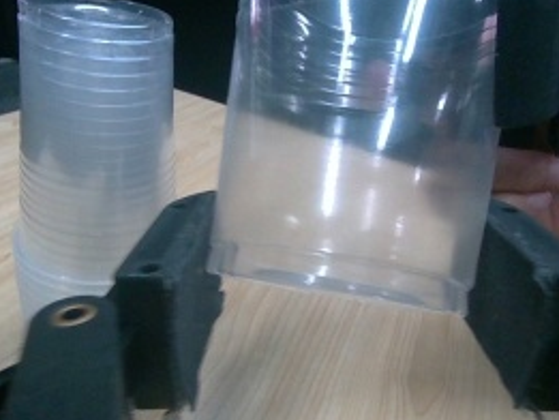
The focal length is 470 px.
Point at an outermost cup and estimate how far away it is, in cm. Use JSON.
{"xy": [360, 144], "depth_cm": 7.8}
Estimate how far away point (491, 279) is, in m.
0.09
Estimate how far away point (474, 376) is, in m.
0.30
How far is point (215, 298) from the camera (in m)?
0.10
